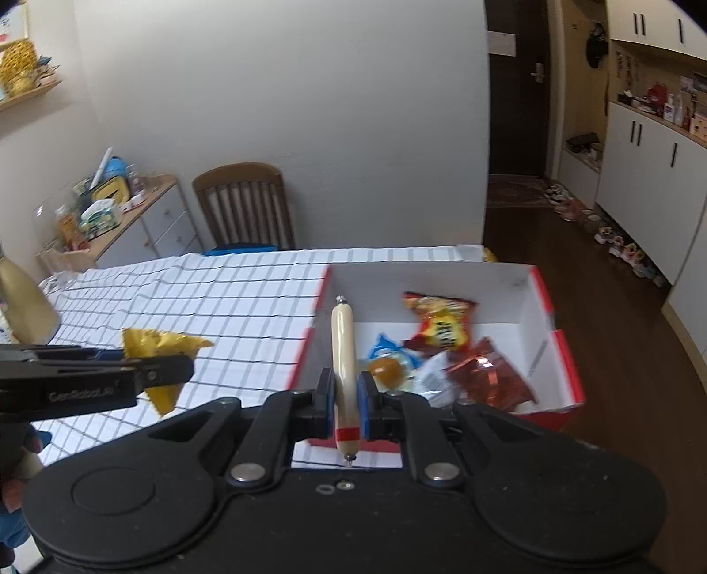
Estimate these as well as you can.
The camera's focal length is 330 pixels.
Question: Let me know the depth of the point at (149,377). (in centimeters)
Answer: Somewhere near 13.5 cm.

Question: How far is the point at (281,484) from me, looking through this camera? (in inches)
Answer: It's 2.1 in away.

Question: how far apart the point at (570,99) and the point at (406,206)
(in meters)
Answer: About 2.171 m, straight-line.

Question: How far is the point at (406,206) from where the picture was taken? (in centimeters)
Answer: 129.6 cm or so.

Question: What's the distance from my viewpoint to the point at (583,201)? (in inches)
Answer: Roughly 80.5 in from the viewpoint.

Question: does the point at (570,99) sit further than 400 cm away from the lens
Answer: Nope

